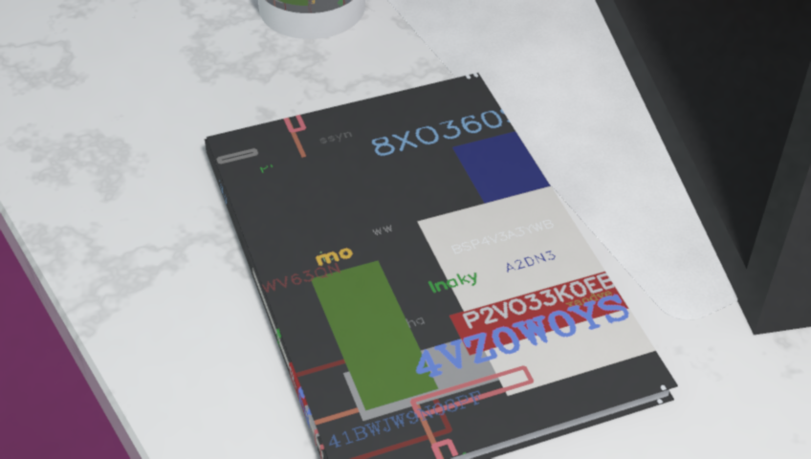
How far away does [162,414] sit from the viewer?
0.435m

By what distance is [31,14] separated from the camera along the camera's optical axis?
0.595m

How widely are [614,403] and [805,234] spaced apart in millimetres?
87

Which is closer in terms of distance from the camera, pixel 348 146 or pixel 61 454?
pixel 348 146

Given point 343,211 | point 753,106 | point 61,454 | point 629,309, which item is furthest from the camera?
point 61,454

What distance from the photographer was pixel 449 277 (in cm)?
46.7

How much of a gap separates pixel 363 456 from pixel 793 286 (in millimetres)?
166

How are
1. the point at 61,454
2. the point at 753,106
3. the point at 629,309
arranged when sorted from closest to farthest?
the point at 629,309, the point at 753,106, the point at 61,454

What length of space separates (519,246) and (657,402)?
0.082m

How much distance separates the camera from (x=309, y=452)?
0.424 m

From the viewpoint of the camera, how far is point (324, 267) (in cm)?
47.0

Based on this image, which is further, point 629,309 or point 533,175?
point 533,175

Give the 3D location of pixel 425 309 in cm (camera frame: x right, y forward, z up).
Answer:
(0.7, 45.6, -3.0)

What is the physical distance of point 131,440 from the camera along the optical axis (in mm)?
430

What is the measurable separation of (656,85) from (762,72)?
0.160 feet

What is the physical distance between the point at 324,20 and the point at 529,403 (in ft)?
0.759

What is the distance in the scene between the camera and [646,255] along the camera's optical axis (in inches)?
19.18

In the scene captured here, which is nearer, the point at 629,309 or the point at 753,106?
the point at 629,309

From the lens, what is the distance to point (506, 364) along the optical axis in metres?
0.439

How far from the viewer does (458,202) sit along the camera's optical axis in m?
0.495

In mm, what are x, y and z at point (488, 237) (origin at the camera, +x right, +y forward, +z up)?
(32, 481, -3)

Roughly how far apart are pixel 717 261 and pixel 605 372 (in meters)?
0.081

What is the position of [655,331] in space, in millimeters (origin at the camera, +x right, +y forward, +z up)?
(94, 461, -38)
